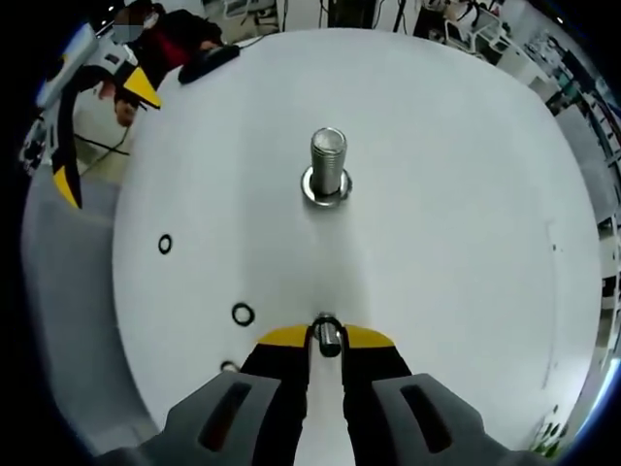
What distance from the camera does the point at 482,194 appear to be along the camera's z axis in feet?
0.53

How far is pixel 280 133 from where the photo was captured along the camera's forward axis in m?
0.18

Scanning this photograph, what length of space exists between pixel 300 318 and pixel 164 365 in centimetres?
15.4

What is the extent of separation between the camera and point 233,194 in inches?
6.45

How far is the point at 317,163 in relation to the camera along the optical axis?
110 mm

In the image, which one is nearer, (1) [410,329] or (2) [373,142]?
(1) [410,329]

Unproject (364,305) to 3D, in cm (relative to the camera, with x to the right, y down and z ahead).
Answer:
(3.4, 5.0, 14.3)

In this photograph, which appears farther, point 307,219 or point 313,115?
point 313,115

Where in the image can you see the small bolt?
(329, 335)

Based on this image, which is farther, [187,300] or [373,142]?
[373,142]

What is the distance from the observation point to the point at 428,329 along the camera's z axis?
0.14 m

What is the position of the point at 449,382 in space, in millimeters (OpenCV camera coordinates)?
(120, 131, 123)

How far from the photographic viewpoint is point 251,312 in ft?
0.47

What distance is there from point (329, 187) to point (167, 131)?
0.23m

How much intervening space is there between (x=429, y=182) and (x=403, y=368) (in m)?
0.16

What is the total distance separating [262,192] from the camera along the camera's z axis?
16.4cm

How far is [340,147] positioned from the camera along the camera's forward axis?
0.10 metres

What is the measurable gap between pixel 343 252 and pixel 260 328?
3.34 inches
